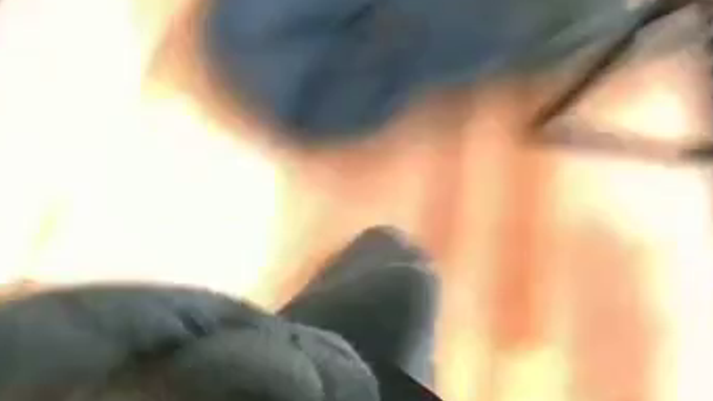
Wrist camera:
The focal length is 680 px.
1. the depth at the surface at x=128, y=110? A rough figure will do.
44 centimeters.
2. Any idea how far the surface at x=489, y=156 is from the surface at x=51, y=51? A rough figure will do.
32 centimeters.
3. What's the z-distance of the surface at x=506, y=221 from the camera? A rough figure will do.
49 centimeters.
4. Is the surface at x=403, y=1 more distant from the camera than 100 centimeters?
No.
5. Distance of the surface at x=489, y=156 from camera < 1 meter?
Yes.
